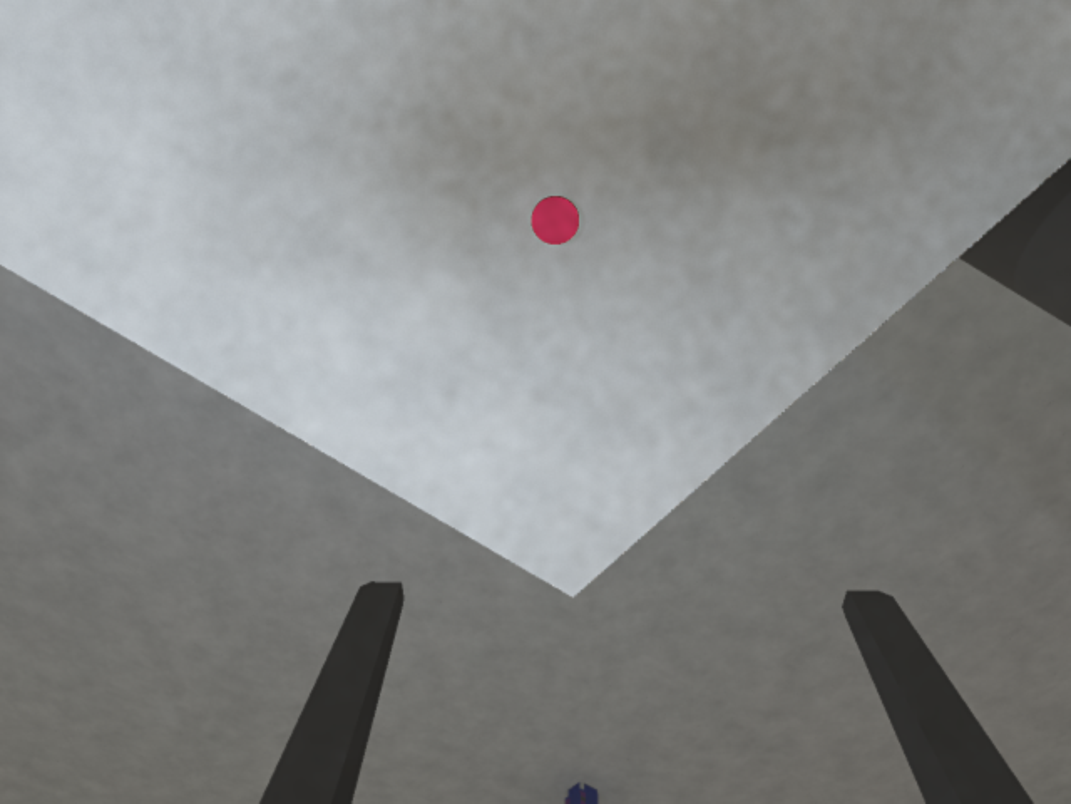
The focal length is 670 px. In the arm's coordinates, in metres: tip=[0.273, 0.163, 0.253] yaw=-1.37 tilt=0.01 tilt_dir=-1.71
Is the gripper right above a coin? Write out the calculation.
Coin: pixel (554, 220)
Going straight down, the gripper lands at: (582, 239)
Error right in the image ≈ -0.013 m
Error up in the image ≈ 0.009 m
Image right, in the arm's axes = (cos(yaw), sin(yaw)) = (cos(-1.37), sin(-1.37)) = (0.199, -0.980)
Image up, in the arm's axes = (-sin(yaw), cos(yaw)) = (0.980, 0.199)
Move = error right × image right + error up × image up = -0.013 × (0.199, -0.980) + 0.009 × (0.980, 0.199) = (0.006, 0.015) m
Goal = tip + move = (0.273, 0.163) + (0.006, 0.015) = (0.279, 0.178) m
Distance to move = √(0.006² + 0.015²) = 0.016 m
Lined up (within 0.02 m)? 0.016 < 0.02, so yes
